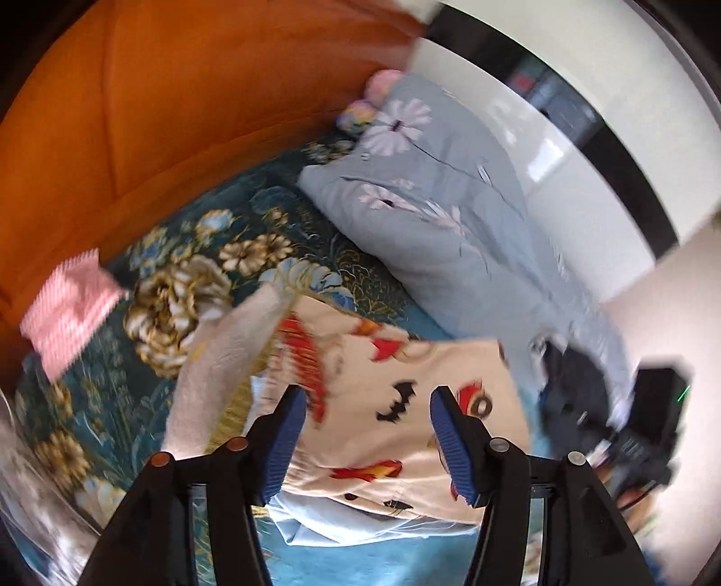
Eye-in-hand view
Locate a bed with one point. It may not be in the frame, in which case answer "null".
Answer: column 135, row 361
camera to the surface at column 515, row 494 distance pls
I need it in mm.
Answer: 54 mm
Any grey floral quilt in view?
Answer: Yes
